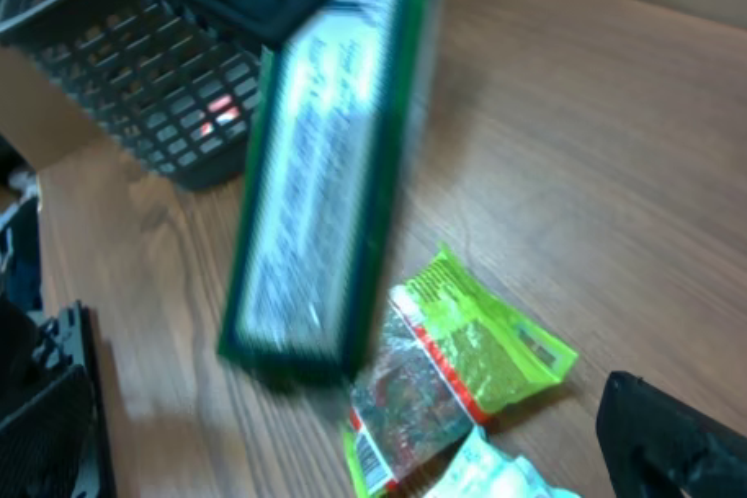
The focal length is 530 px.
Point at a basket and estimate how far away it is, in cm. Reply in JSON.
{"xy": [156, 75], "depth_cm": 57.0}
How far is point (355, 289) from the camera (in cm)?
8.8
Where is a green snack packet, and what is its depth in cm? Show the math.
Position in the image: (468, 358)
Edge pixels: (389, 295), (471, 426)
Apparent size = sqrt((471 - 389)^2 + (426 - 295)^2) = 155 px
Physical size: about 11.4 cm
Distance from the camera = focal length * physical size / apparent size = 530 * 11.4 / 155 = 39.0 cm
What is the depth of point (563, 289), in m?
0.416
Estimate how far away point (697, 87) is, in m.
0.505
